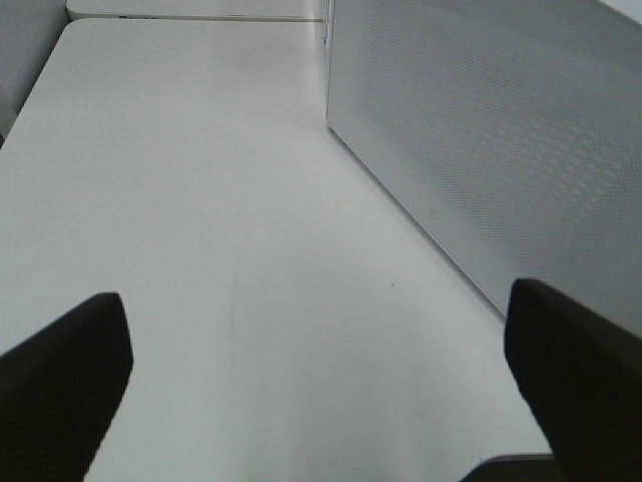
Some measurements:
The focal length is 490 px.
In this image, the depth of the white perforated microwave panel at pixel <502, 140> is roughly 33 centimetres.
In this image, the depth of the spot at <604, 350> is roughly 9 centimetres.
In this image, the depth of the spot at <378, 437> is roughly 35 centimetres.
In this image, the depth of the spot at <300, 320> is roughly 41 centimetres.
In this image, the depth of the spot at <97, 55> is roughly 63 centimetres.
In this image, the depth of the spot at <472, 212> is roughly 39 centimetres.
